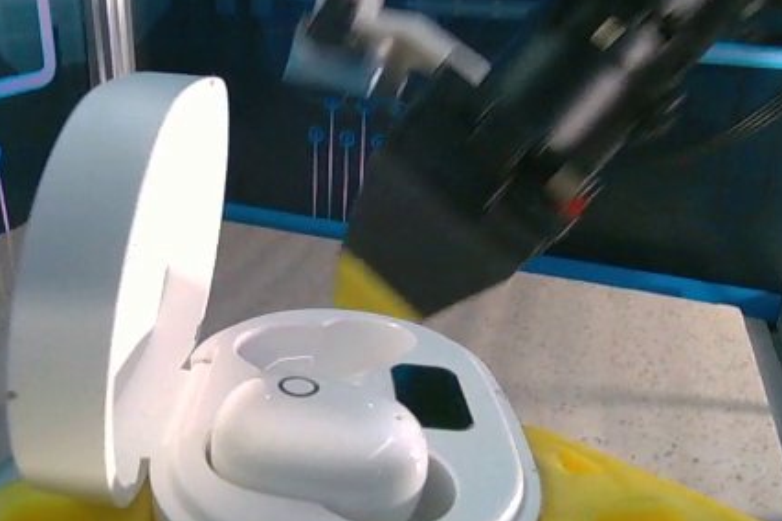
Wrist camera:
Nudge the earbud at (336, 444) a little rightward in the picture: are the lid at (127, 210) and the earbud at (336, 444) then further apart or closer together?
Further apart

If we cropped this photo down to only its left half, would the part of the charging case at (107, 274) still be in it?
Yes

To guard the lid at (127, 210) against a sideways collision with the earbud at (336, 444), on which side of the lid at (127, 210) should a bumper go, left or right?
Right

